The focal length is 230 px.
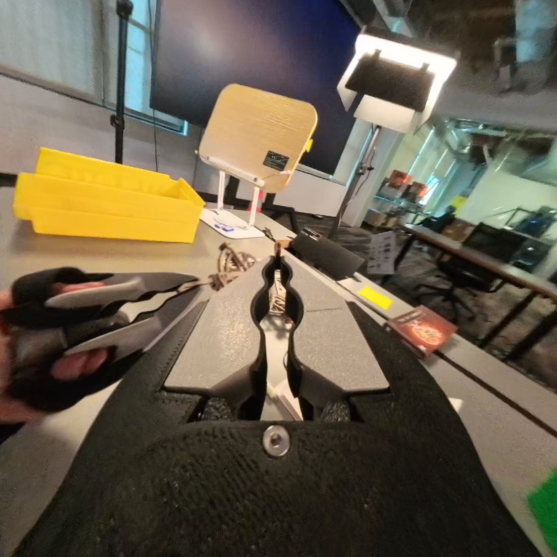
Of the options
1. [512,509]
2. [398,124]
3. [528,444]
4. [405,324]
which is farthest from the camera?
[398,124]

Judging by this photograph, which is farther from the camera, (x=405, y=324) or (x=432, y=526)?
(x=405, y=324)

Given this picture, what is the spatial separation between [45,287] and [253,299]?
0.441 feet

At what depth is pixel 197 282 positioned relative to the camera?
0.167 metres

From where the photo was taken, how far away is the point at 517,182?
15.528 feet

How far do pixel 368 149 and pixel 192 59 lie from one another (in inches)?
43.99

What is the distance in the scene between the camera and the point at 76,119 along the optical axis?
6.739 ft

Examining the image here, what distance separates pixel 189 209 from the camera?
49.8cm

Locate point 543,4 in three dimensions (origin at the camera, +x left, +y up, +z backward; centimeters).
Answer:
(-233.9, 241.5, -206.0)

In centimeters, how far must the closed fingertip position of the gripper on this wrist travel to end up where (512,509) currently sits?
37.9

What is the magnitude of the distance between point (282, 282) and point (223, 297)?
0.040m

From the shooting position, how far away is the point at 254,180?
2.066 feet

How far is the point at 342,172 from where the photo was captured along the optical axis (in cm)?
490.3

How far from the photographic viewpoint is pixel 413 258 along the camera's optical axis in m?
4.633

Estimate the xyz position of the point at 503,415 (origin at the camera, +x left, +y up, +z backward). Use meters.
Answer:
(-0.366, -0.223, -0.380)

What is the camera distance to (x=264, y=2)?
4.173 ft

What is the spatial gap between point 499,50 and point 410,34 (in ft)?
3.960

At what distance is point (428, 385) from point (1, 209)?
26.56 inches

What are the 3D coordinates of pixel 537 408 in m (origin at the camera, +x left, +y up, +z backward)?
(-0.474, -0.238, -0.428)

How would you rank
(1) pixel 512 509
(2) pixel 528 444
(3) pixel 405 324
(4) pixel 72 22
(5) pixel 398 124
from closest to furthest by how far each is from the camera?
(1) pixel 512 509, (2) pixel 528 444, (3) pixel 405 324, (5) pixel 398 124, (4) pixel 72 22

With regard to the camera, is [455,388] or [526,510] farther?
[455,388]

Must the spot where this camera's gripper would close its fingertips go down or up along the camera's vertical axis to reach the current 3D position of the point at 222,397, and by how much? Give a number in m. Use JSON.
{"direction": "down", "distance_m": 0.046}

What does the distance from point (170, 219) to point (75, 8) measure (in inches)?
104.55

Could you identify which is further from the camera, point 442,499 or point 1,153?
point 1,153

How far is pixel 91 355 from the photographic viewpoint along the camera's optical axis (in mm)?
142

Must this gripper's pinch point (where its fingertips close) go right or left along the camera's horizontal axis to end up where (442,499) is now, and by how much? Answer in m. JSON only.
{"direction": "right", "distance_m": 0.030}

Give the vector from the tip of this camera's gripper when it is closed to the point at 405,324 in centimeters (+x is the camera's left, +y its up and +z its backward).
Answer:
(-27.5, -11.3, -35.2)
